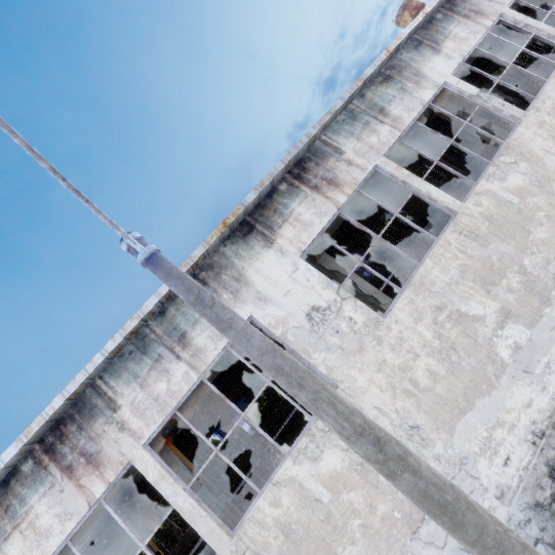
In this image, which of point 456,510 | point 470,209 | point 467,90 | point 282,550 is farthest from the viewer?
point 467,90

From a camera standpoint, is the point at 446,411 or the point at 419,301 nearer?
the point at 446,411

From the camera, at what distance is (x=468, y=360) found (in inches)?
311

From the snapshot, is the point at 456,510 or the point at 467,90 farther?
the point at 467,90

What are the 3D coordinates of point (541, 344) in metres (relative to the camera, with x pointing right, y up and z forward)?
(6.21, -1.55, 8.04)

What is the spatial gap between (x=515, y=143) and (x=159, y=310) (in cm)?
1124

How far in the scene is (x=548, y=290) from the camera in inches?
333

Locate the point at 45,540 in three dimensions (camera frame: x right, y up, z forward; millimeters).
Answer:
(-4714, -5309, 6687)

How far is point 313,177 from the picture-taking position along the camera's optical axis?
941 cm

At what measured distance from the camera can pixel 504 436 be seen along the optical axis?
24.3ft

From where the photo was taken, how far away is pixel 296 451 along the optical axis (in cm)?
726

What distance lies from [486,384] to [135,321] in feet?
26.9

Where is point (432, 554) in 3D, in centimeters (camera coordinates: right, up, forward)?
(302, -542, 675)

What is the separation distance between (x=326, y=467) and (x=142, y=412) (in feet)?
13.9

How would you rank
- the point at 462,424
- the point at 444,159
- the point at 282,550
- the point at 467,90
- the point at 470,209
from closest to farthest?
the point at 282,550 → the point at 462,424 → the point at 470,209 → the point at 467,90 → the point at 444,159

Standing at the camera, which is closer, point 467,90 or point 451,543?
point 451,543

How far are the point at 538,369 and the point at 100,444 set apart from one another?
10.1m

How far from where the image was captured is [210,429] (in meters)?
24.1

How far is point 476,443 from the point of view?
7.37 metres

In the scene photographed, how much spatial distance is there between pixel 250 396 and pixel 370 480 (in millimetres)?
26314

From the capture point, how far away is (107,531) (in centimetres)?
2208

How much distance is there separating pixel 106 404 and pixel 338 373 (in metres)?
5.37

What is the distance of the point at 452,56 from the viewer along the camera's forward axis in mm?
10941
